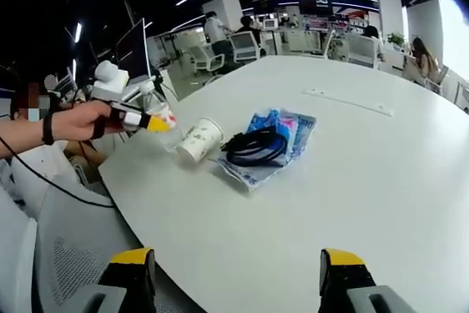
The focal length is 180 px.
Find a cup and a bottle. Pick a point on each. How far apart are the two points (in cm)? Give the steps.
Cup: pixel (204, 135), depth ≈ 33.1 cm
Bottle: pixel (156, 106), depth ≈ 32.3 cm
Offset in the image plane ≈ 12.3 cm
Depth offset = 33.1 − 32.3 = 0.8 cm
Total distance = √(offset in the image plane² + depth offset²) = √(12.3² + 0.8²) = 12.3 cm
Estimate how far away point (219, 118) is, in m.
0.471
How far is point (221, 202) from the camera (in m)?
0.275
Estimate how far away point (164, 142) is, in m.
0.374
